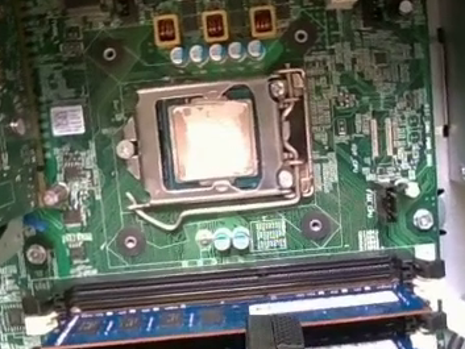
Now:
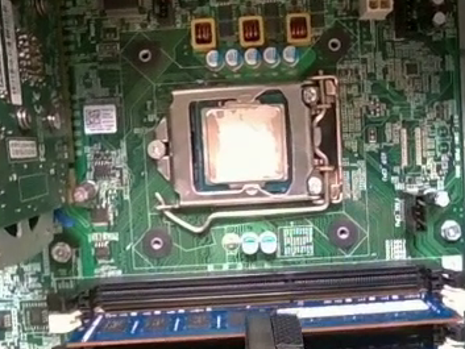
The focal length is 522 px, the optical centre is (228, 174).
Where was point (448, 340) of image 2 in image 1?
[420, 328]
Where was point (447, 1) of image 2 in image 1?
out of view
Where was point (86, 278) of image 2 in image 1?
[62, 278]
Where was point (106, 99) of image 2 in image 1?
[72, 100]
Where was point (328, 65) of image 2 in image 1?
[295, 57]
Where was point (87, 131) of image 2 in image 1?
[55, 132]
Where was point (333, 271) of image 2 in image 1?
[307, 264]
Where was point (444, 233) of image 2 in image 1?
[416, 222]
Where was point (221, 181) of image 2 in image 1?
[191, 178]
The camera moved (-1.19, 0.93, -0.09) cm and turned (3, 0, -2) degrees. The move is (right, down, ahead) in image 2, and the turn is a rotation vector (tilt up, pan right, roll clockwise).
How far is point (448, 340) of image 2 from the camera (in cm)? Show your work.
Same point in image 1: (420, 328)
Lens distortion: small
Corrected for the turn = (420, 328) rotated by (-3, 0, 2) degrees = (417, 365)
Parallax in x = 417 - 448 = -31 px
Pixels from centre = 417 - 228 = 189 px
Depth = (focal length × move right - pixels from centre × move ahead) / parallax = (522 × (-1.19) - 189 × (-0.09)) / (-31) = (-621.18 - (-17.01)) / (-31) = -604.17 / (-31) = 19.5 cm
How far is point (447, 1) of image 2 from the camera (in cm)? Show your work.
Same point in image 1: out of view, so can't triangulate
Depth ≈ 20.4 cm
